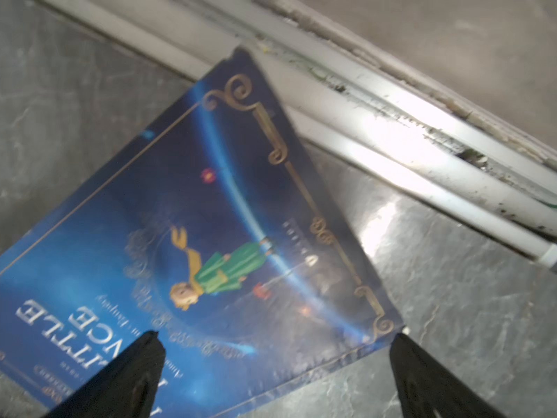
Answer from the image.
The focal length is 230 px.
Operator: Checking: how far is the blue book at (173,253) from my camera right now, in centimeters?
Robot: 11.0 cm.
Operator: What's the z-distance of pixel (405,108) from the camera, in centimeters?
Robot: 14.6 cm.
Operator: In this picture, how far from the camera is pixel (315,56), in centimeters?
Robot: 13.9 cm.
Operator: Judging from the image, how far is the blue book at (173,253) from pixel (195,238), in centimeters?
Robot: 1.4 cm.
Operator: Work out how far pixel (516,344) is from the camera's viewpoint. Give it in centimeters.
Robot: 13.3 cm.
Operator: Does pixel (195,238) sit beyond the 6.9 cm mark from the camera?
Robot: Yep.
